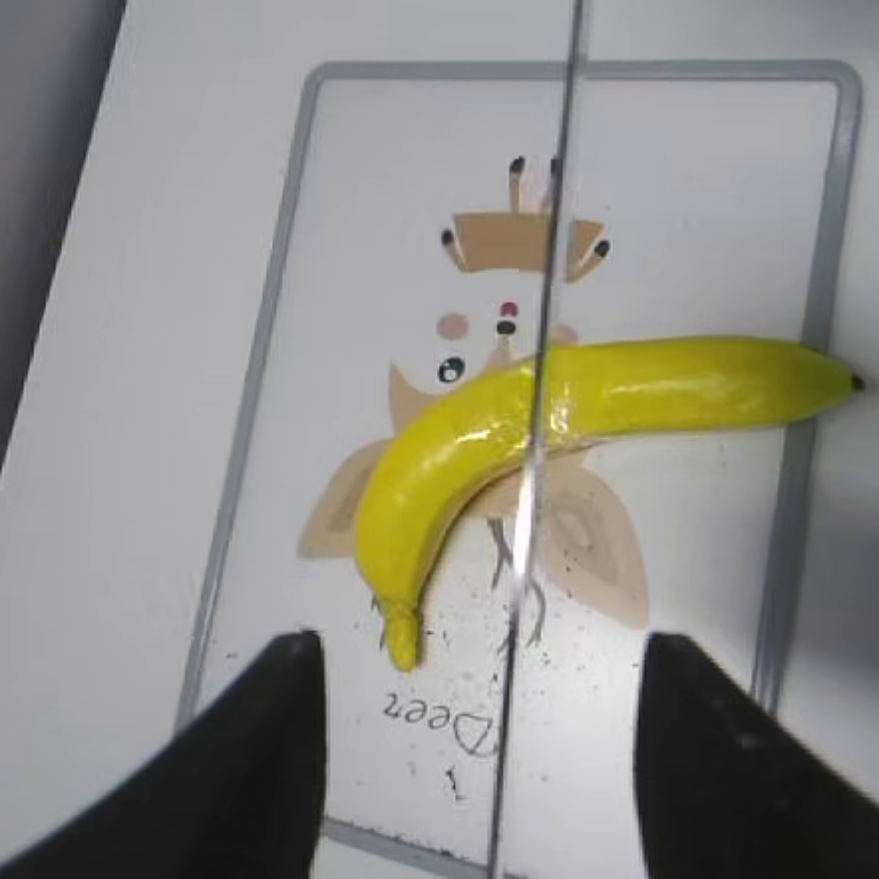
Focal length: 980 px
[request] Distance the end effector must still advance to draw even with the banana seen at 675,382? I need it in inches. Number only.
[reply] 8.1
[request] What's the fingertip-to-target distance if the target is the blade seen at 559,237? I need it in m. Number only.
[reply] 0.286
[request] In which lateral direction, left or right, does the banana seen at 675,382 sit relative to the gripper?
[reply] right
